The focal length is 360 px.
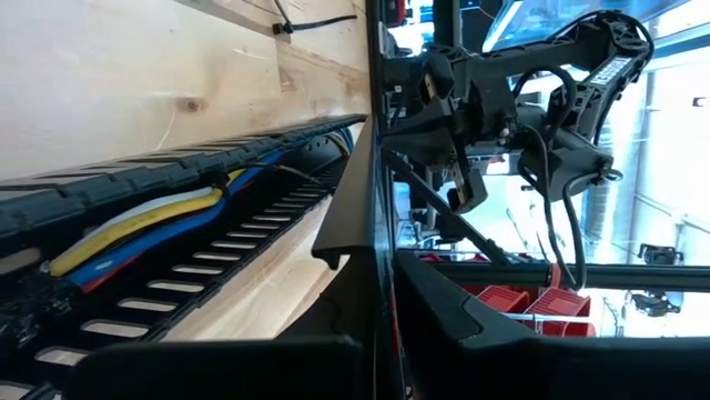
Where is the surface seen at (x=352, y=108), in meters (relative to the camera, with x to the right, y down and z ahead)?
(-0.008, -0.133, 0.505)

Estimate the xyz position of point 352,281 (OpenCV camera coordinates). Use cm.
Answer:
(-0.1, 1.7, 8.0)

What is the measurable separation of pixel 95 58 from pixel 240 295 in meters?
0.152

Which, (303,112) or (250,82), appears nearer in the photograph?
(250,82)

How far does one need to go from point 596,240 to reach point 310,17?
444.1cm

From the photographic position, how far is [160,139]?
0.169 metres

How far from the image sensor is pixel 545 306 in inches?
76.12

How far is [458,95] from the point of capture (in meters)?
0.439

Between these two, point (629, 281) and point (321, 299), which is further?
point (629, 281)

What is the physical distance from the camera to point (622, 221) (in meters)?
3.726

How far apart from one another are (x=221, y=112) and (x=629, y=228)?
4565mm

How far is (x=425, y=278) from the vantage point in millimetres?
83

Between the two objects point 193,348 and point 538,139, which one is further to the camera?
point 538,139

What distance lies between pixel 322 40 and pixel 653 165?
426.4 cm

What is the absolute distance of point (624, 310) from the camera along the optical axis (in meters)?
3.369

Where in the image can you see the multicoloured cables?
(133, 227)

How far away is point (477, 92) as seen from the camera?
37.3 cm

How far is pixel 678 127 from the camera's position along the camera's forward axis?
10.554 ft
